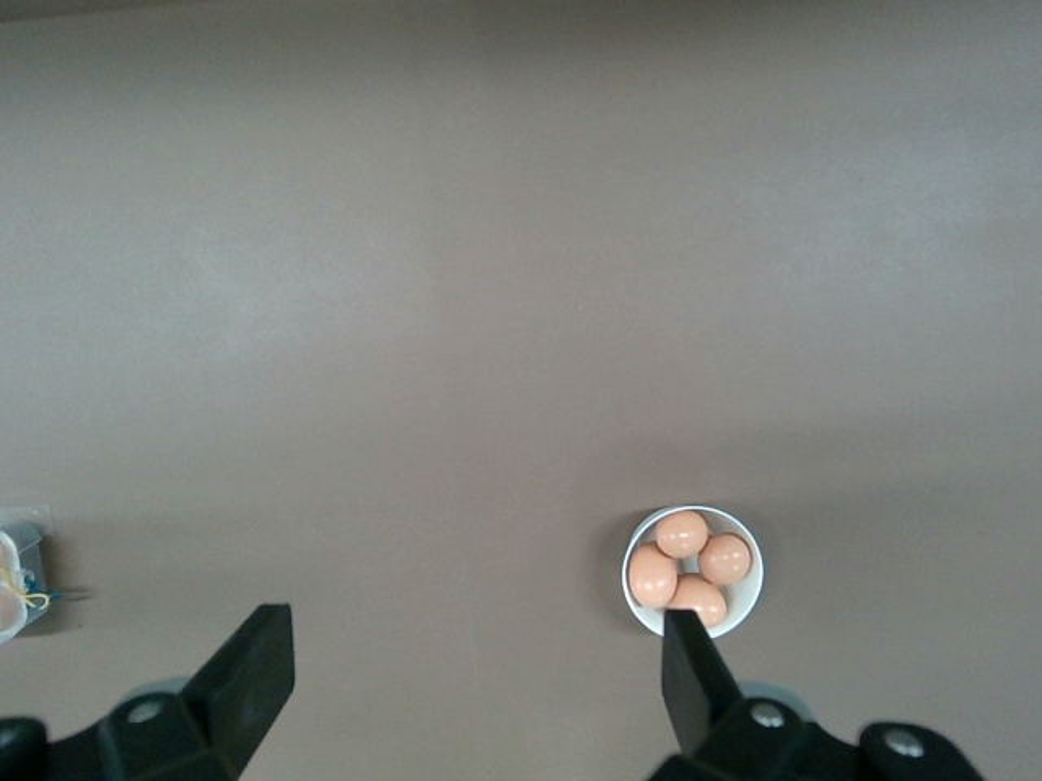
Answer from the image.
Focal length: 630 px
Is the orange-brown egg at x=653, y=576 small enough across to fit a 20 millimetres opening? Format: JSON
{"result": false}
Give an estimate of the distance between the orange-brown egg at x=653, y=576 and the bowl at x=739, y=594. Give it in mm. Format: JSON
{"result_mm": 80}
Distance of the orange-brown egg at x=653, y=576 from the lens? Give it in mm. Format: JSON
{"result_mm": 522}
